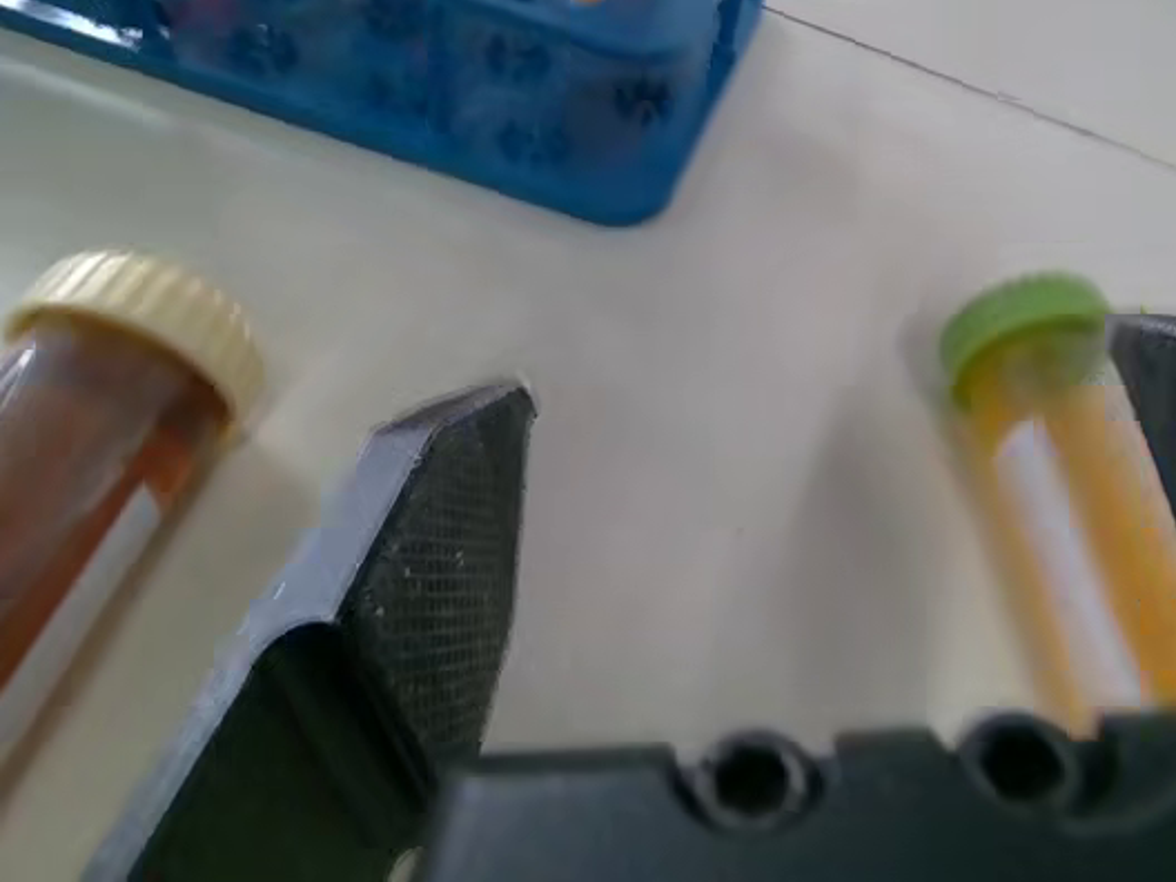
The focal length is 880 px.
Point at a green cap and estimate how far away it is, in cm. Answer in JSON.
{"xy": [1041, 299], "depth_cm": 16.3}
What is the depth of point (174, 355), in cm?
12.7
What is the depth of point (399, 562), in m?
0.068
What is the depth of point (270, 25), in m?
0.187
